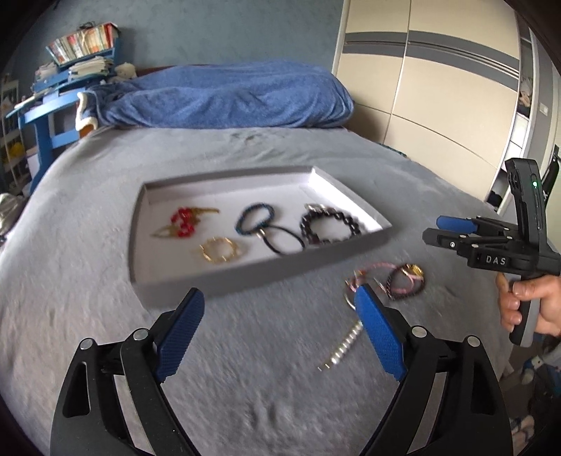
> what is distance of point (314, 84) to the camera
About 0.913 metres.
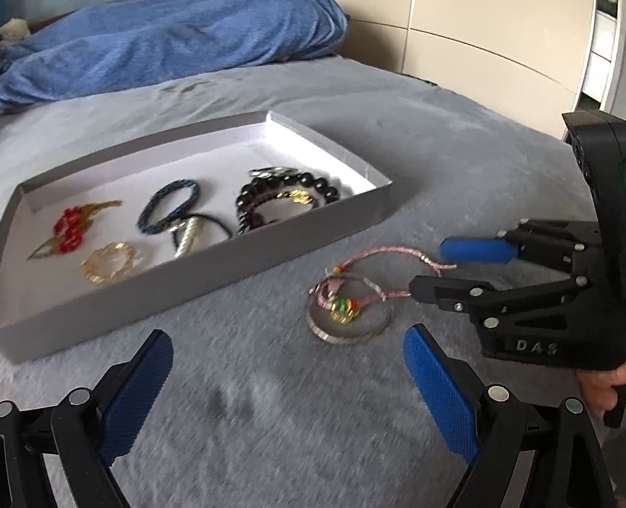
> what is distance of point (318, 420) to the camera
About 0.128 metres.
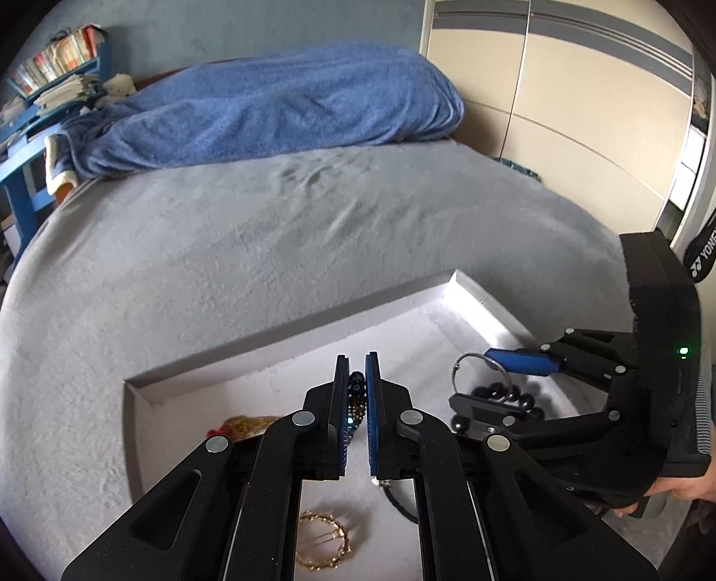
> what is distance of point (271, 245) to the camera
About 0.328 metres.
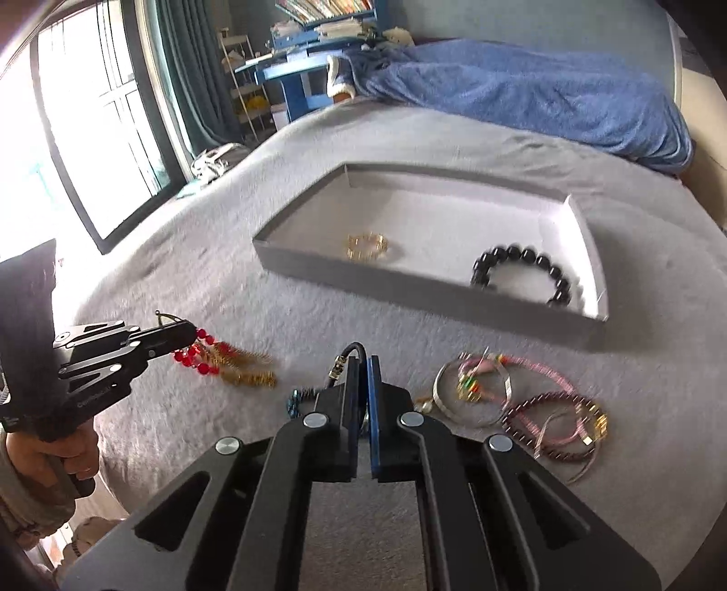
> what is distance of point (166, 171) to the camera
About 1.555 metres.
